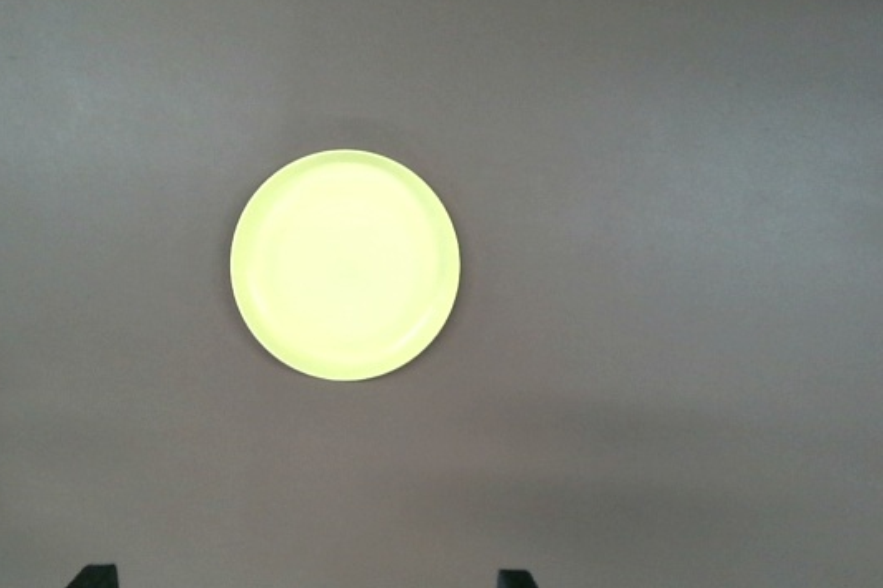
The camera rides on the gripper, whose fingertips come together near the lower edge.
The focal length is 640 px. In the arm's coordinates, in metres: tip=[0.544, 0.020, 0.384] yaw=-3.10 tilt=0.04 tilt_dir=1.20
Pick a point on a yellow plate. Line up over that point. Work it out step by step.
Yellow plate: pixel (343, 245)
Where the gripper would land: (347, 353)
Gap right in the image ≈ -0.001 m
Gap up in the image ≈ 0.089 m
Image right, in the arm's axes = (cos(yaw), sin(yaw)) = (cos(-3.10), sin(-3.10)) = (-0.999, -0.042)
Image up, in the arm's axes = (-sin(yaw), cos(yaw)) = (0.042, -0.999)
Move = gap right × image right + gap up × image up = -0.001 × (-0.999, -0.042) + 0.089 × (0.042, -0.999) = (0.005, -0.089) m
Goal = tip + move = (0.544, 0.020) + (0.005, -0.089) = (0.549, -0.069) m
Length of the move = √(0.005² + (-0.089)²) = 0.089 m
Already lined up (within 0.02 m)? 0.089 ≥ 0.02, so no
